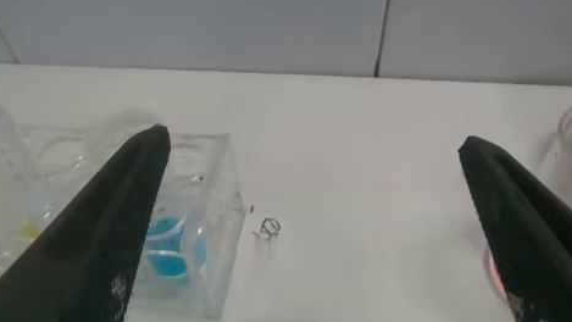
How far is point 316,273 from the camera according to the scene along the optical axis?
0.251 meters

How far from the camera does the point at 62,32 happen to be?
40.5 cm

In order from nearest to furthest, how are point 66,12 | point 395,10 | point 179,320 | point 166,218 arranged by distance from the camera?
point 166,218 < point 179,320 < point 395,10 < point 66,12

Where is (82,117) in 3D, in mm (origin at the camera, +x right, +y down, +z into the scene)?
(-192, -41, 370)

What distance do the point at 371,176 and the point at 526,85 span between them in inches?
8.01

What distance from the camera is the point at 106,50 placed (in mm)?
415

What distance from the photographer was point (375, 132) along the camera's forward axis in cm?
34.4

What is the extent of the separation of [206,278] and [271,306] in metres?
0.042

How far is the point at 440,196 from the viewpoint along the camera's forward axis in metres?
0.293

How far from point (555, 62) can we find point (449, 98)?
0.334 feet

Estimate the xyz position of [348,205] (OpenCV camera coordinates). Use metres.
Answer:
(0.045, 0.032, 0.289)

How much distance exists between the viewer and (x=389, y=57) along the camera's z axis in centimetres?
38.6

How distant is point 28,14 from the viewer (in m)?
0.395

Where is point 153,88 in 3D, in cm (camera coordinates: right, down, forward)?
(-13.5, -7.3, 40.0)

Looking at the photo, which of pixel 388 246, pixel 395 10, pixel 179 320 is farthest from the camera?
pixel 395 10

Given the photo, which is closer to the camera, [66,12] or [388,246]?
[388,246]

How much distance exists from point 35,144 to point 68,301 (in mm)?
336

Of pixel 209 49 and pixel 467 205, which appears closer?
pixel 467 205

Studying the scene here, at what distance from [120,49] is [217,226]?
25.3 cm

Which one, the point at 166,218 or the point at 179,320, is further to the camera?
the point at 179,320

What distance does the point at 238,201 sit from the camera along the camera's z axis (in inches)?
11.45

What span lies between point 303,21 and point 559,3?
21.6 cm

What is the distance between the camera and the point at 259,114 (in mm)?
366
